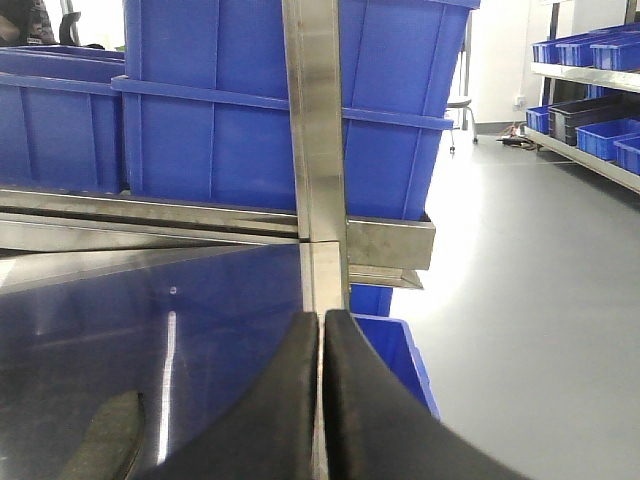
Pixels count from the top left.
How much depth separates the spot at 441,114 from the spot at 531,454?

0.67 m.

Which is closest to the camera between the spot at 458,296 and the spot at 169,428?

The spot at 169,428.

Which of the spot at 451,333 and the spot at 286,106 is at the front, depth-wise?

The spot at 286,106.

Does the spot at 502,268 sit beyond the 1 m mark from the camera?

Yes.

